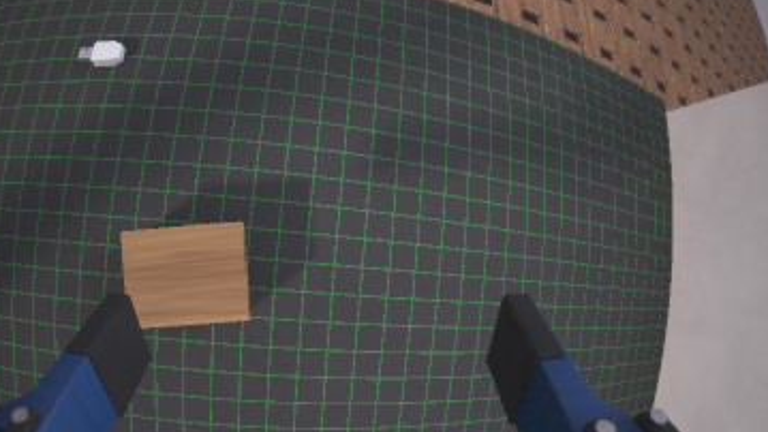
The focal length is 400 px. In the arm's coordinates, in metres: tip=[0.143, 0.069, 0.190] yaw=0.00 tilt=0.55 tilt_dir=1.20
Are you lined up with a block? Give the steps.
Block: at (187, 274)
Going straight down, the gripper lands at: (281, 292)
Error right in the image ≈ -0.051 m
Error up in the image ≈ 0.013 m
Image right, in the arm's axes = (cos(yaw), sin(yaw)) = (cos(0.00), sin(0.00)) = (1.000, 0.000)
Image up, in the arm's axes = (-sin(yaw), cos(yaw)) = (0.000, 1.000)
Move = error right · image right + error up · image up = -0.051 · (1.000, 0.000) + 0.013 · (0.000, 1.000) = (-0.051, 0.013) m
Target = tip + move = (0.143, 0.069) + (-0.051, 0.013) = (0.092, 0.082) m
Distance to move = √((-0.051)² + 0.013²) = 0.053 m
Lined up (within 0.02 m)? 0.053 ≥ 0.02, so no
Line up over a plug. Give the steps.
Plug: at (103, 54)
Going straight down, the gripper lands at: (281, 292)
Error right in the image ≈ -0.125 m
Error up in the image ≈ 0.155 m
Image right, in the arm's axes = (cos(yaw), sin(yaw)) = (cos(0.00), sin(0.00)) = (1.000, 0.000)
Image up, in the arm's axes = (-sin(yaw), cos(yaw)) = (0.000, 1.000)
Move = error right · image right + error up · image up = -0.125 · (1.000, 0.000) + 0.155 · (0.000, 1.000) = (-0.125, 0.155) m
Target = tip + move = (0.143, 0.069) + (-0.125, 0.155) = (0.018, 0.224) m
Distance to move = √((-0.125)² + 0.155²) = 0.199 m
Already lined up (within 0.02 m)? 0.199 ≥ 0.02, so no
